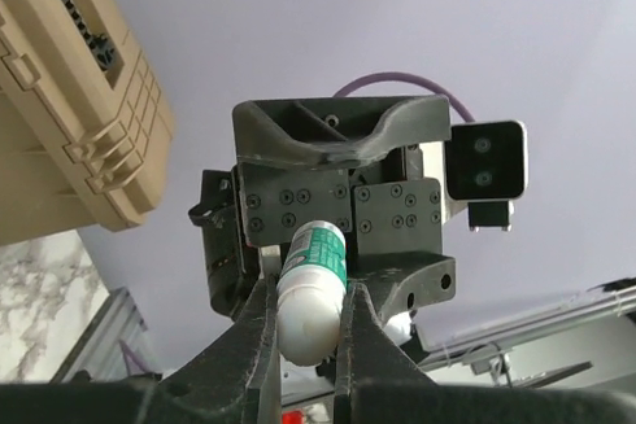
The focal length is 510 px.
fingers to the white cap at <306, 311> how far
(in mm) Roughly is fine. Digits only. 37
